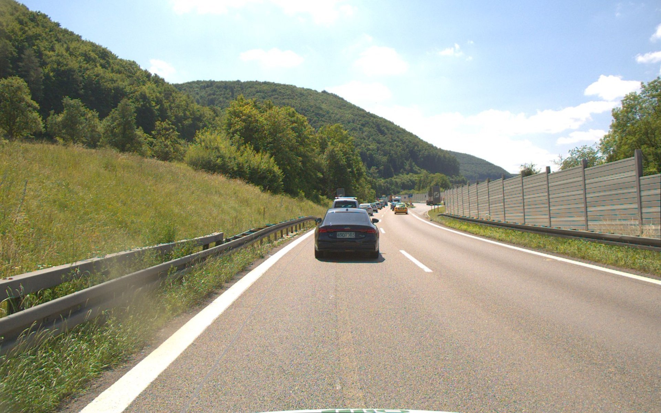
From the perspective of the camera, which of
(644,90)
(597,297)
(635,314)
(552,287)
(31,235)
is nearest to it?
(635,314)

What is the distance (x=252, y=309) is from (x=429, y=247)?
13213 millimetres

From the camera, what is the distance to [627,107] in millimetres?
71089

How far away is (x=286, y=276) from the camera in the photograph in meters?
12.0

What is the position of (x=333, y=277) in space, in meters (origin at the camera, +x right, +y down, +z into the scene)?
(-0.05, 1.52, 11.85)

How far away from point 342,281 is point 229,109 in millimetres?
71323

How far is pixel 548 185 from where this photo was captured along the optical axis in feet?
83.7

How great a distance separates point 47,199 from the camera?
16.0 meters

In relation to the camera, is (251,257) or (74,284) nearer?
(74,284)

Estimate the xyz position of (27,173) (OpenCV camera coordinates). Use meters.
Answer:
(-9.62, -0.88, 17.33)

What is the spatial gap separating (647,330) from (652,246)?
24.5ft

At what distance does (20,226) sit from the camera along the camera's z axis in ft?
36.3

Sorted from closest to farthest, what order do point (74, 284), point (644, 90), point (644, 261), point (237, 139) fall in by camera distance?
1. point (74, 284)
2. point (644, 261)
3. point (237, 139)
4. point (644, 90)

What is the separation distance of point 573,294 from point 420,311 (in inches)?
133

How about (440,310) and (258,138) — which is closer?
(440,310)

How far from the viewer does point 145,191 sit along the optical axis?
2506 cm

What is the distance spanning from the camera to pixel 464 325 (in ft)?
23.5

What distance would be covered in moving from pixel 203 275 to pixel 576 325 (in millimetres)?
5577

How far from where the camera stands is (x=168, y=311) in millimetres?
7258

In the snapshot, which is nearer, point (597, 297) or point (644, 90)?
point (597, 297)

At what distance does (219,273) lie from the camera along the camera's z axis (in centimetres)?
1006

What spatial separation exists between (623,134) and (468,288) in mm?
73436

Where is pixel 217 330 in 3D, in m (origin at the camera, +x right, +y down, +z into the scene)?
(-1.47, 1.50, 6.87)
